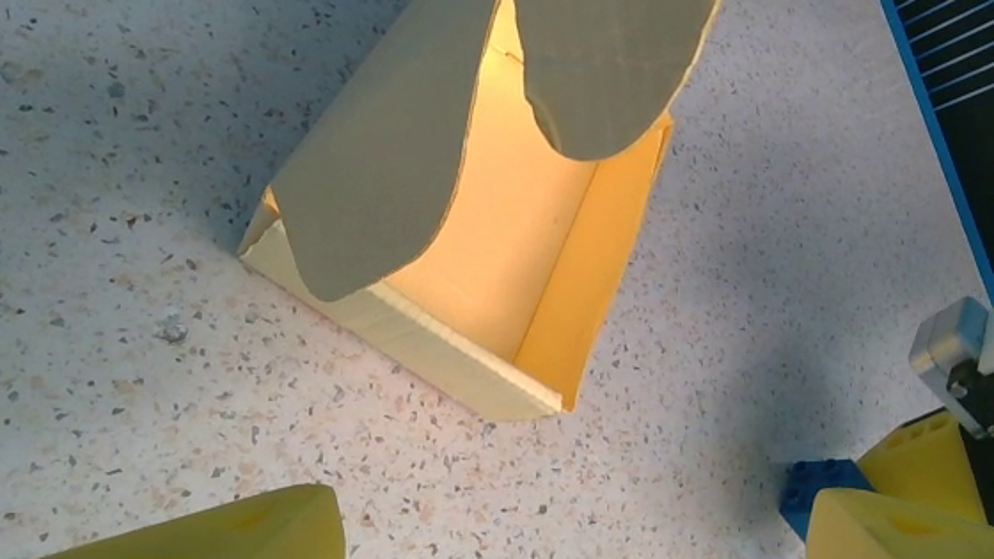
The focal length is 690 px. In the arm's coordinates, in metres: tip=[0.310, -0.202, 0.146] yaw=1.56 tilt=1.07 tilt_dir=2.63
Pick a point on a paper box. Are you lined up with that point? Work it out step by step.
Paper box: pixel (441, 212)
Where the gripper would land, going straight down: (251, 536)
Offset right in the image ≈ -0.015 m (measured parallel to the ground, though from here the point appears right of the landing spot)
Offset up in the image ≈ 0.049 m
Image right, in the arm's axes = (cos(yaw), sin(yaw)) = (cos(1.56), sin(1.56)) = (0.011, 1.000)
Image up, in the arm's axes = (-sin(yaw), cos(yaw)) = (-1.000, 0.011)
Move = offset right * image right + offset up * image up = -0.015 * (0.011, 1.000) + 0.049 * (-1.000, 0.011) = (-0.049, -0.014) m
New position = tip + move = (0.310, -0.202) + (-0.049, -0.014) = (0.261, -0.216) m
Length of the move = sqrt((-0.049)^2 + (-0.014)^2) = 0.051 m
Lined up (within 0.02 m)? 0.051 >= 0.02, so no
